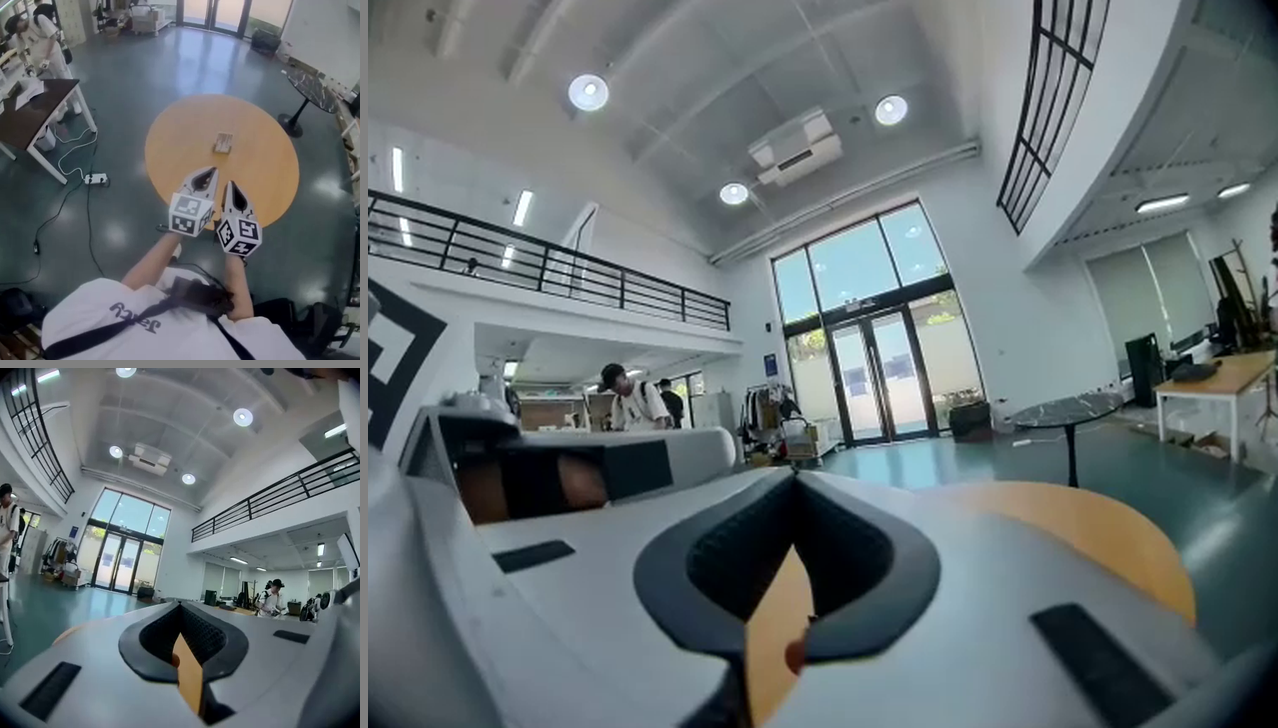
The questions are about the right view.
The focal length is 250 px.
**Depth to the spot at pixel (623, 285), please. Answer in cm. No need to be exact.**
309

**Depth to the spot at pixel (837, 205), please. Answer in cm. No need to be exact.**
416

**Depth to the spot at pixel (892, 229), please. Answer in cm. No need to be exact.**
425

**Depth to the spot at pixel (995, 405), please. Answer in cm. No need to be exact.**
329

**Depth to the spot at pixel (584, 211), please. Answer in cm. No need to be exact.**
280

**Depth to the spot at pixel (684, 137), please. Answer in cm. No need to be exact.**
287

